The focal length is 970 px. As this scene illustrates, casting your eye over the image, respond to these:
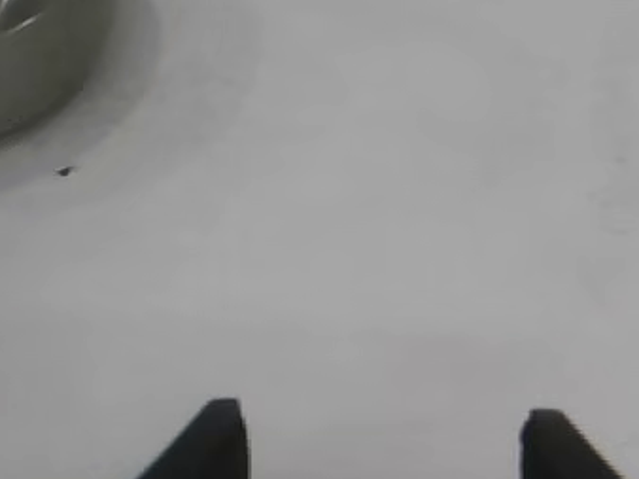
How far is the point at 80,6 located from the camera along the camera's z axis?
458 mm

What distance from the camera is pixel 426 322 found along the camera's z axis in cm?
40.2

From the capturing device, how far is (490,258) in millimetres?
420

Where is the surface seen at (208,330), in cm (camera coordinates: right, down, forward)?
(-4.6, 3.8, 41.0)

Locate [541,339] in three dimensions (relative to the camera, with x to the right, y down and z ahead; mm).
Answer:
(91, 41, 391)

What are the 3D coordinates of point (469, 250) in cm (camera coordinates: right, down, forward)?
(6.6, 0.5, 42.4)

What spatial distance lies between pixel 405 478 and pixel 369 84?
22.1 centimetres

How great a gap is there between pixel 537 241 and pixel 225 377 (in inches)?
5.81

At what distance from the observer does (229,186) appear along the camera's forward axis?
0.463m

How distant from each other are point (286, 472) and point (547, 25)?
0.289 meters

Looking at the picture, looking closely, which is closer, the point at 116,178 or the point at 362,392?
the point at 362,392

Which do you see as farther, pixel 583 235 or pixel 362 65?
pixel 362 65

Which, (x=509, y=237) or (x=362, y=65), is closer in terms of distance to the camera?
(x=509, y=237)

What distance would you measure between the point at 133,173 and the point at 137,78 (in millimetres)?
70

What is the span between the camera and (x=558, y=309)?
0.400 meters

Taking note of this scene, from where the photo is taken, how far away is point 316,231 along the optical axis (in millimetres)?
440

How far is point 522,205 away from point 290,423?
5.84 inches

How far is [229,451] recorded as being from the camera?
108 mm

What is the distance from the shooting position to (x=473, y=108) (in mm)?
483

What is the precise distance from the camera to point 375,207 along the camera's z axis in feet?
1.463

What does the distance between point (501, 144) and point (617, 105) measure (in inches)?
2.54
